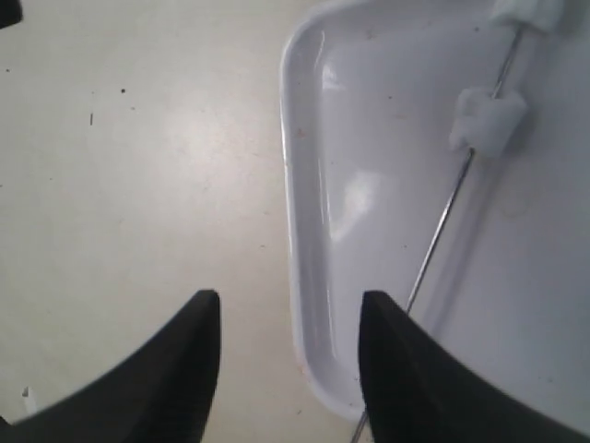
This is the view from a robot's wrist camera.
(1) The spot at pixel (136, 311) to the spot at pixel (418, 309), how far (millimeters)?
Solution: My estimate is 201 millimeters.
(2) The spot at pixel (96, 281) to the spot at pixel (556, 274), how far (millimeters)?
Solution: My estimate is 300 millimeters.
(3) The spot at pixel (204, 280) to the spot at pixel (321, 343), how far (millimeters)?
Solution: My estimate is 87 millimeters.
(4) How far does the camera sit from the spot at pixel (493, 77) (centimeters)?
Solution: Maybe 17.8 centimeters.
